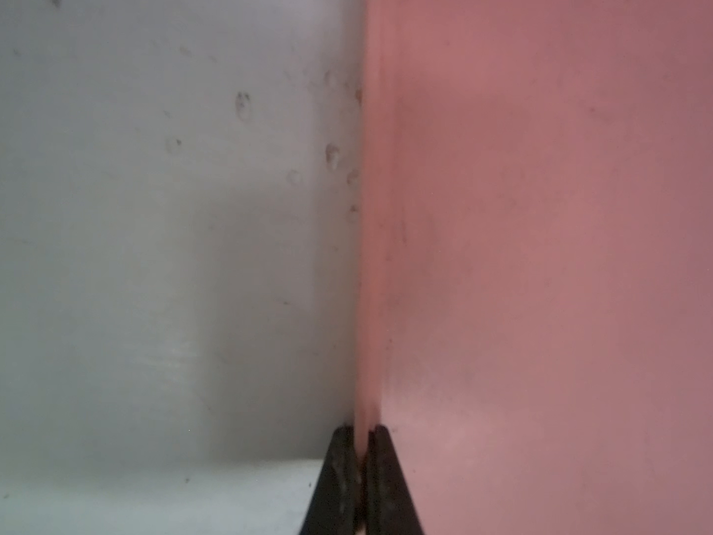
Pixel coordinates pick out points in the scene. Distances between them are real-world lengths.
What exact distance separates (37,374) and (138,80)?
0.065 metres

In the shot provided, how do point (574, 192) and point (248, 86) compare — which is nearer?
point (248, 86)

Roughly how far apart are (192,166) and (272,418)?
0.063 m

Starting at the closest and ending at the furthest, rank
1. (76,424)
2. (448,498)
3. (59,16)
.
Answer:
(59,16) < (76,424) < (448,498)

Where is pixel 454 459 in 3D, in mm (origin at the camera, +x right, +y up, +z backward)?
(32, -58, -109)

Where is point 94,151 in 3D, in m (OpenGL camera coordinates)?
(-0.053, 0.022, -0.069)

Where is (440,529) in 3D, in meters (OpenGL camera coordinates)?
(0.029, -0.082, -0.114)

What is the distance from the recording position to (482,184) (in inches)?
3.47

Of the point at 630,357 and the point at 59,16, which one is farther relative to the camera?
the point at 630,357

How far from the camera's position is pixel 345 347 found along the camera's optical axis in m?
0.090

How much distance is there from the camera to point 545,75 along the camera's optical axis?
3.32 inches

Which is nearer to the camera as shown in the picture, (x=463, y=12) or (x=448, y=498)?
(x=463, y=12)

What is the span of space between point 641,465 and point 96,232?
193 millimetres

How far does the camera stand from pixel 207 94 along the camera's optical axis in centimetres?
6.9

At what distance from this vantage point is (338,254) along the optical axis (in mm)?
82

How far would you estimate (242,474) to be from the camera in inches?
3.72

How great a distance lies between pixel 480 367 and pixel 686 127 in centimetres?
9.1

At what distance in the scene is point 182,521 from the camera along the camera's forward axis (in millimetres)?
95

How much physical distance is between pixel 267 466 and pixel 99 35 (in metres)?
0.101

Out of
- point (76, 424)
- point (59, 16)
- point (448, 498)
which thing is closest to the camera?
point (59, 16)

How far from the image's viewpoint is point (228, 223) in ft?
0.248

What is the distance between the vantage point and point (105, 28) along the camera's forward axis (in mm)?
63

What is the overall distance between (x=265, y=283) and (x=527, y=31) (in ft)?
0.289
